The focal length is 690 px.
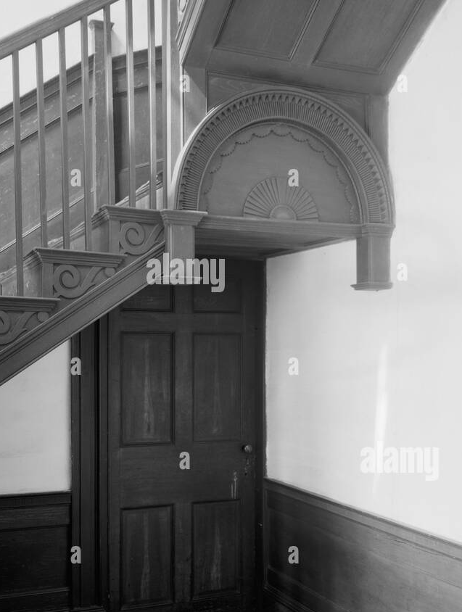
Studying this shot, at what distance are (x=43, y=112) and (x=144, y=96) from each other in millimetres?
1388

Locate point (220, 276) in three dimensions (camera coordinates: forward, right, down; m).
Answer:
(4.08, -0.07, -0.17)

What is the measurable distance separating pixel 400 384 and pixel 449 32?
149cm

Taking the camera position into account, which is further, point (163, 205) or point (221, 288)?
point (221, 288)

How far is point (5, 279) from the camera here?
2.94 meters

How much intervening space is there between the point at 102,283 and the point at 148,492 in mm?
1682

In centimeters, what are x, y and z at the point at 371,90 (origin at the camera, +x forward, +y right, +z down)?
(312, 63, -97)

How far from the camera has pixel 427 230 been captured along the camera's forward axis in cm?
295

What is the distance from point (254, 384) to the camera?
4.15 metres

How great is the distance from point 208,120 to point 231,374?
68.7 inches

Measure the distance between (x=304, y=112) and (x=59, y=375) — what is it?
187 centimetres

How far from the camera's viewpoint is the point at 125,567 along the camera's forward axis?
12.4ft

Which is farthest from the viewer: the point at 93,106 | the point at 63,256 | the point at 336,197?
the point at 93,106

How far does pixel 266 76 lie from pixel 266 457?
221 centimetres

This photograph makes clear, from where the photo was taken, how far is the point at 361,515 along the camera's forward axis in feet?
10.6

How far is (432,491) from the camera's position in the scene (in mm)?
2871

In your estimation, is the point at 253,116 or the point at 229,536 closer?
the point at 253,116

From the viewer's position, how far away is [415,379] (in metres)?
2.98

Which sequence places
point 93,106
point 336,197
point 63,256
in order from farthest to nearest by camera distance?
point 93,106 → point 336,197 → point 63,256

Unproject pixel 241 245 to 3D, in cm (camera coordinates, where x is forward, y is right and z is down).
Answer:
(345, 5, -30)

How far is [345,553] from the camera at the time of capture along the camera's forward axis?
336 cm

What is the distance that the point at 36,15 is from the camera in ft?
12.2

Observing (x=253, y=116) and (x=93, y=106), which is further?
(x=93, y=106)
